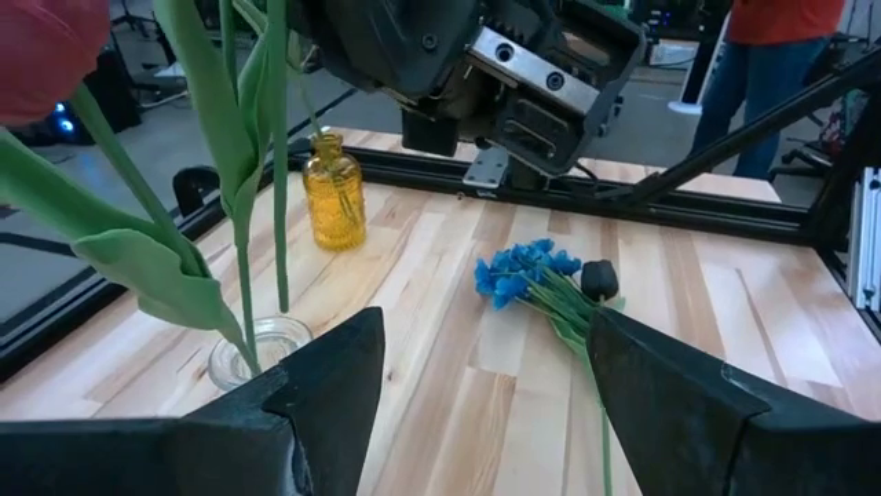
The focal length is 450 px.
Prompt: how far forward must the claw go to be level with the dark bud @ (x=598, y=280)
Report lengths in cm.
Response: 29.5 centimeters

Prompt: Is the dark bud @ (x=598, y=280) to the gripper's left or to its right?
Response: right

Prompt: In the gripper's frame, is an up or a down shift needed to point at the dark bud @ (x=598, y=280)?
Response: down

